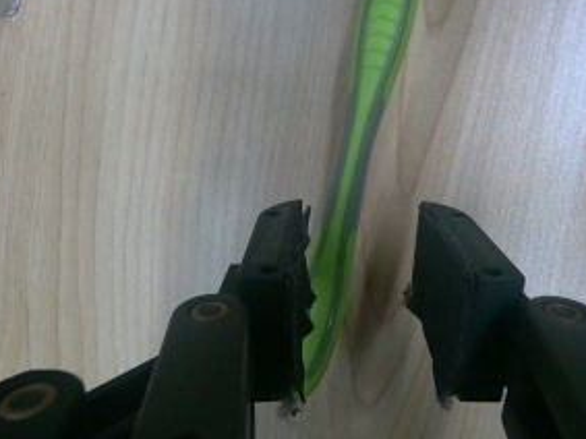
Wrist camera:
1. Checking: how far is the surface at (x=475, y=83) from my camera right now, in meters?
0.129 m
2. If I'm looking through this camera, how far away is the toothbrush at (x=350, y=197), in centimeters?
13.2 cm
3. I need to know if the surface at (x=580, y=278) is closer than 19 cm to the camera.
yes
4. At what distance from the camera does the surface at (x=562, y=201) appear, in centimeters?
12.3 cm
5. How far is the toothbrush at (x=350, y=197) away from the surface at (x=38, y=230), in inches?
4.7 in
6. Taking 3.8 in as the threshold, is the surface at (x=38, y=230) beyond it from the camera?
yes
